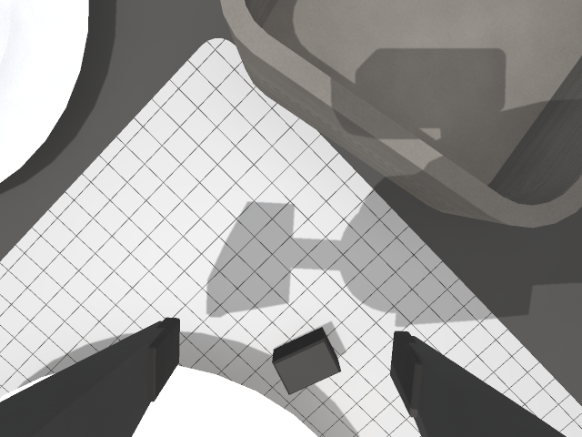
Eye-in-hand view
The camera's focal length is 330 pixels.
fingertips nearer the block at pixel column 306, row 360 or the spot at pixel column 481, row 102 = The block at pixel column 306, row 360
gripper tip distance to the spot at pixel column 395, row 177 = 9.1 centimeters
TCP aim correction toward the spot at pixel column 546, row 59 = 12.4 centimeters right / 12.8 centimeters up
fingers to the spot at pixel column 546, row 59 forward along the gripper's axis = 3.3 centimeters
